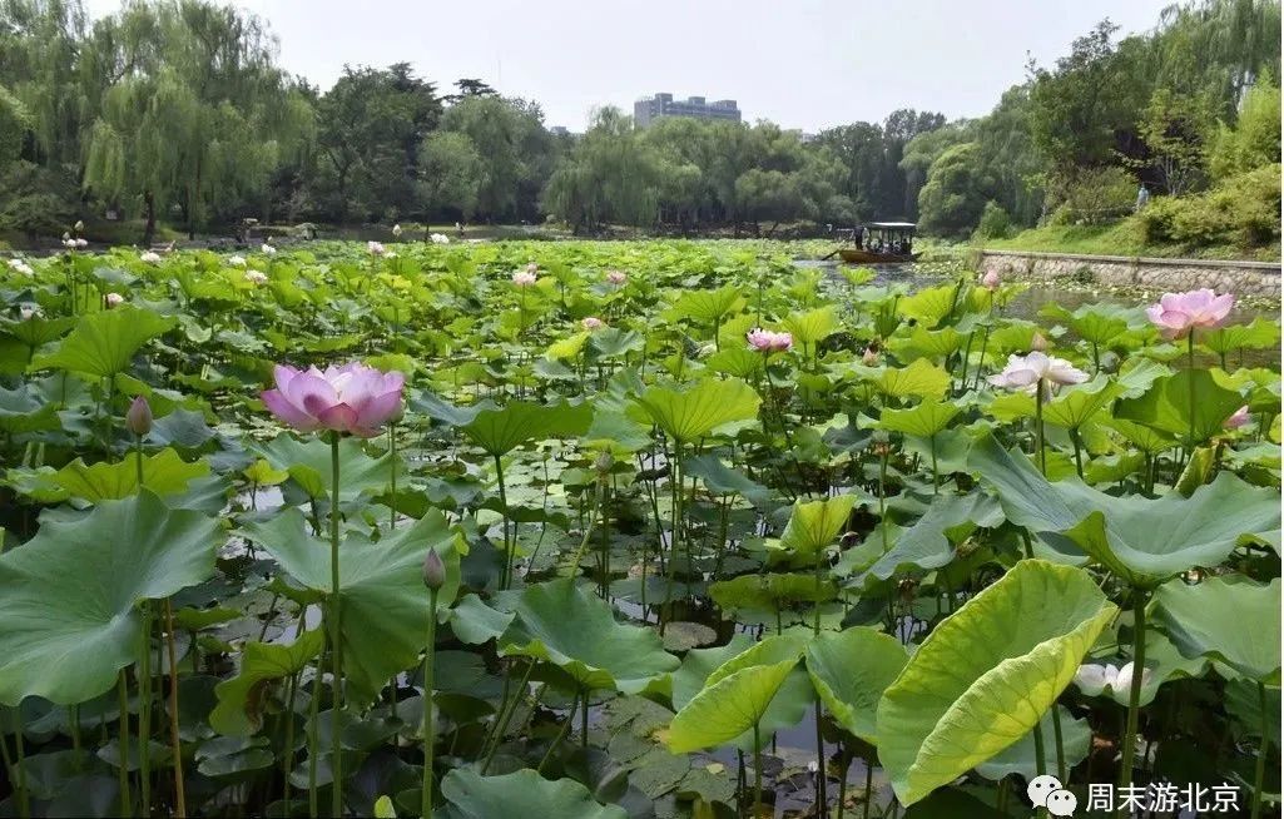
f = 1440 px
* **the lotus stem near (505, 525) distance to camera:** 4.21 m
